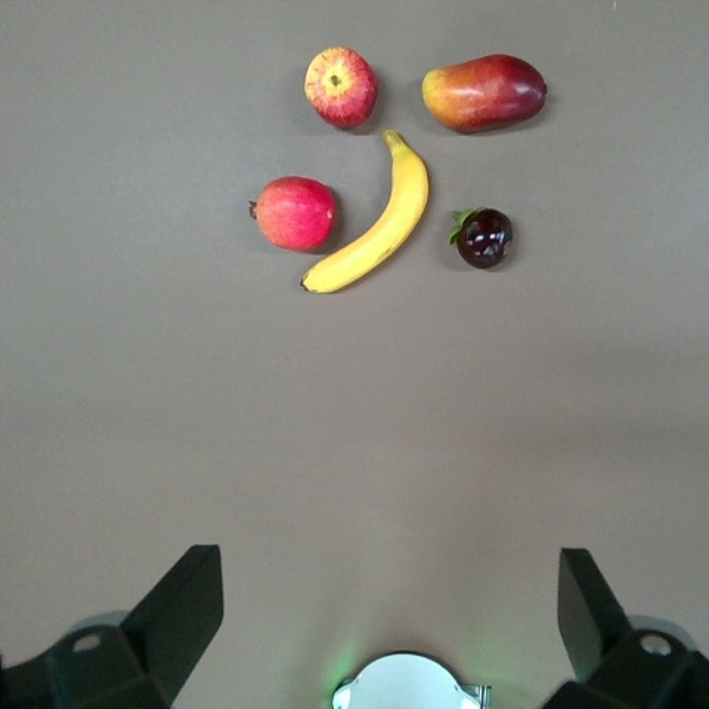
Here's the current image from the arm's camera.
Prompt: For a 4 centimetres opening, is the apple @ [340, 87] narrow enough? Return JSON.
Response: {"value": false}

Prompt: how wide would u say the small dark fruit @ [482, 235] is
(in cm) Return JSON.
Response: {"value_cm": 6.3}

